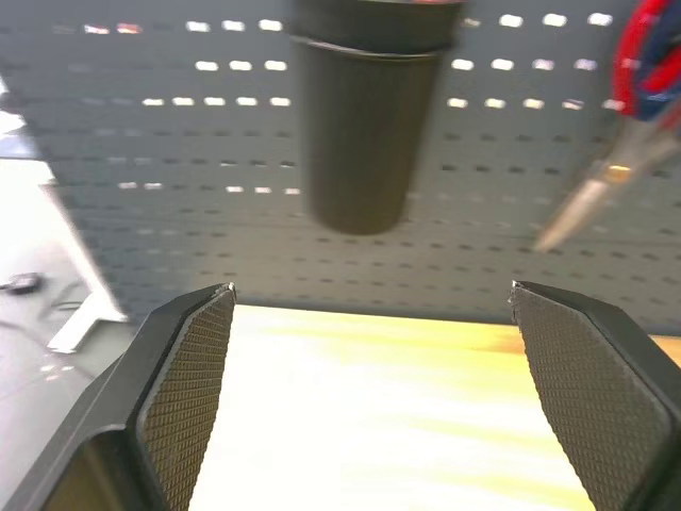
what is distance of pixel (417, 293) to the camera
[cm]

39.0

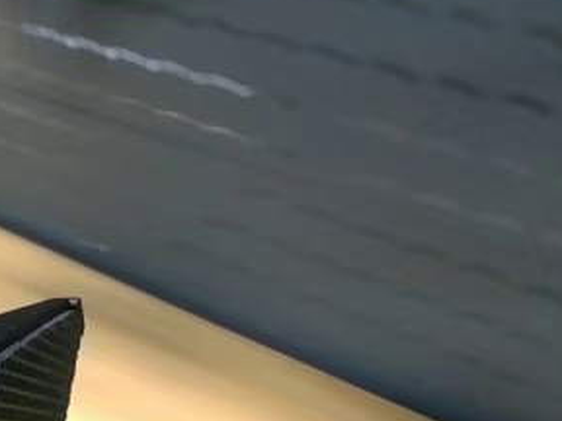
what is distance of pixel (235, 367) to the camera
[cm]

34.0

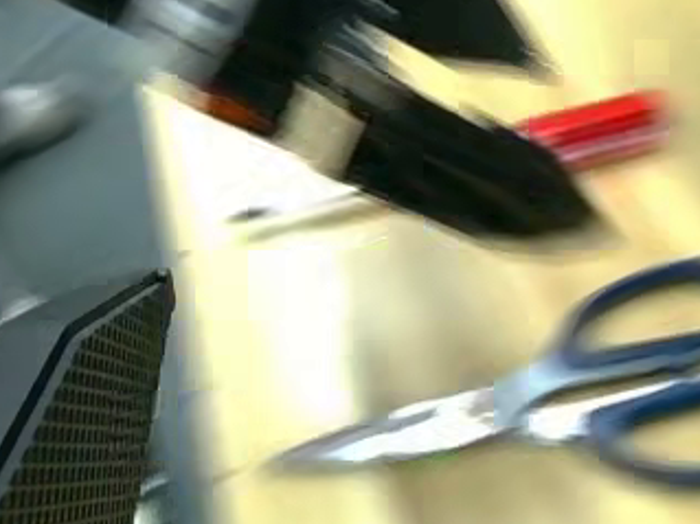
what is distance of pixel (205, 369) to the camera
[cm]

32.0

